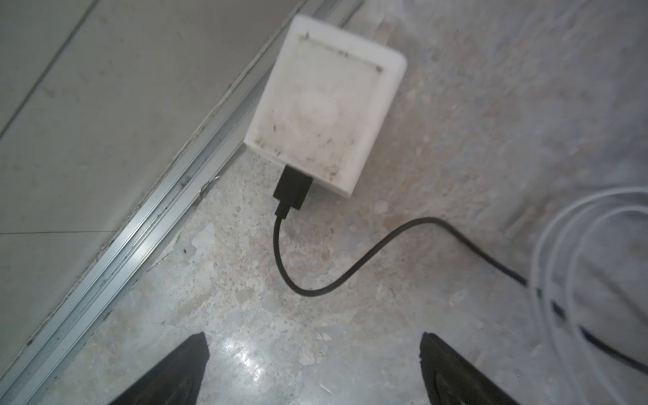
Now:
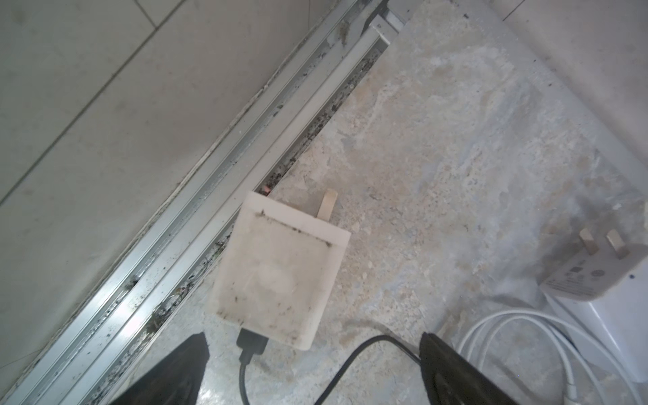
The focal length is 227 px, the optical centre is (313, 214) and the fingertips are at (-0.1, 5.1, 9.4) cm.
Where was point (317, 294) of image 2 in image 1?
[362, 126]
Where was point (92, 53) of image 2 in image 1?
out of view
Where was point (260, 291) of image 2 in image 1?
[300, 120]
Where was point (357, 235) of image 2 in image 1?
[412, 104]
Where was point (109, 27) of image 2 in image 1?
out of view
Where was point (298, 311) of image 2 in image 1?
[339, 143]
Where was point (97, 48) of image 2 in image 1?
out of view
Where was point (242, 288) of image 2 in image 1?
[281, 117]
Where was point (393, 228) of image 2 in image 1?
[459, 95]
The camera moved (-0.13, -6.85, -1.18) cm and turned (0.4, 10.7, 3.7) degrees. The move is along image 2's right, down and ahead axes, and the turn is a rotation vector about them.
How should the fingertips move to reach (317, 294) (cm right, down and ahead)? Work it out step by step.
Match in image 1: (362, 126)
Lens distortion: small
Without the rotation = (362, 126) rotated by (-0.4, -10.7, -3.7) degrees = (313, 128)
Parallax in y = 128 - 294 = -166 px
Pixels from centre = 128 - 214 = -86 px
Depth = (focal length * move down - pixels from centre * move ahead) / parallax = (227 * (-6.85) - (-86) * (-1.18)) / (-166) = (-1554.95 - 101.48) / (-166) = -1656.43 / (-166) = 10.0 cm
Right of the camera ≈ 0.2 cm
Down from the camera ≈ 3.2 cm
From the fingertips = (right, down, depth) - fingertips = (0.2, 3.2, 10.0) - (-0.1, 5.1, 9.4) = (0.3, -1.9, 0.6) cm
If I closed now, would that point be between the fingertips? maybe
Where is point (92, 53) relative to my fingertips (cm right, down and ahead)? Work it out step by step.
Match in image 1: out of view, so can't triangulate
Depth by eye ≈ 8.0 cm
Right of the camera ≈ -7.8 cm
Down from the camera ≈ -5.4 cm
From the fingertips = (right, down, depth) - fingertips = (-7.8, -5.4, 8.0) - (-0.1, 5.1, 9.4) = (-7.7, -10.5, -1.4) cm
If I closed now, would that point be between the fingertips? no
